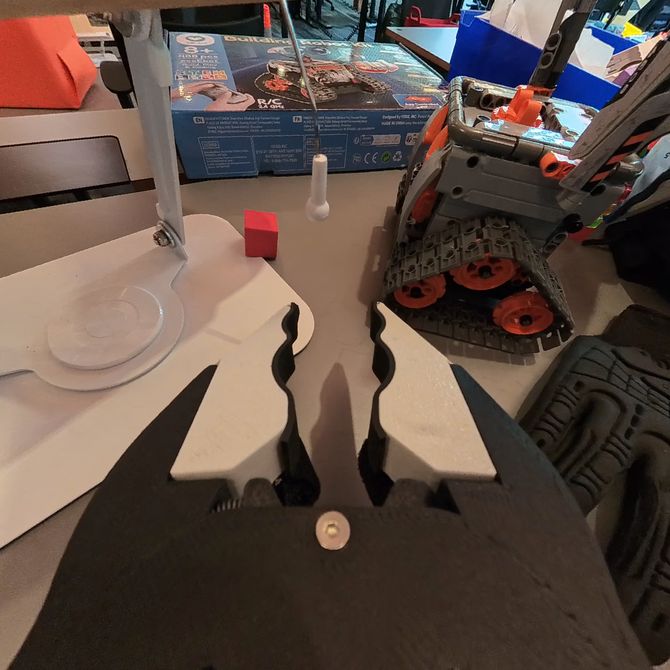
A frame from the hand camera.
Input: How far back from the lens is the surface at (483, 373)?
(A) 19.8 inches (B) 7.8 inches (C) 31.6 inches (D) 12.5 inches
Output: B
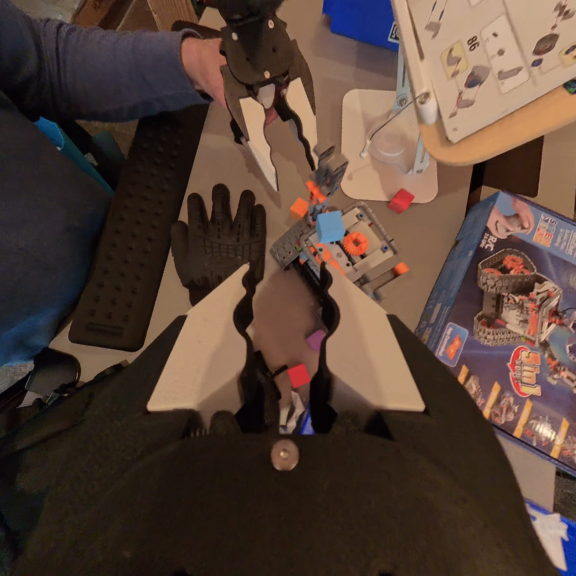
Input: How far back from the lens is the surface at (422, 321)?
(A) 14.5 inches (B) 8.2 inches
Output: A
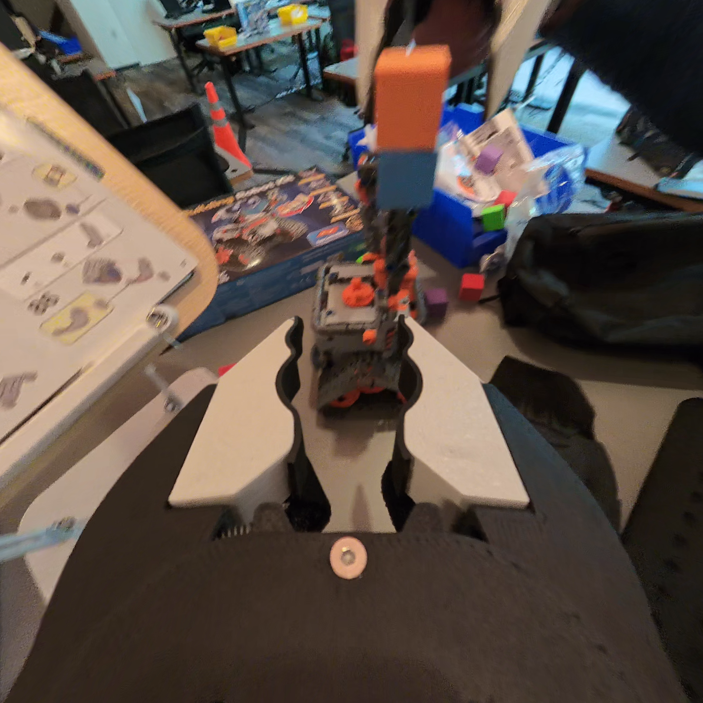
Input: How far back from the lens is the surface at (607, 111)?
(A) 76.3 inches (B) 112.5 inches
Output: B
